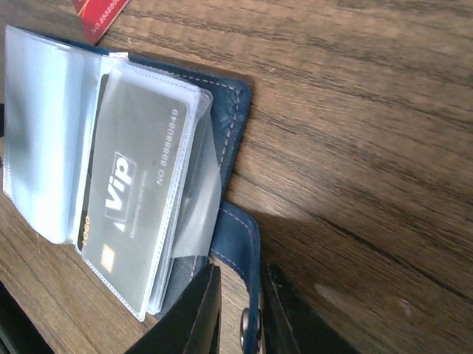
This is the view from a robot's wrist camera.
From the fingertips, the nearer of the red VIP card at <97, 14> and the black VIP credit card at <140, 121> is the black VIP credit card.
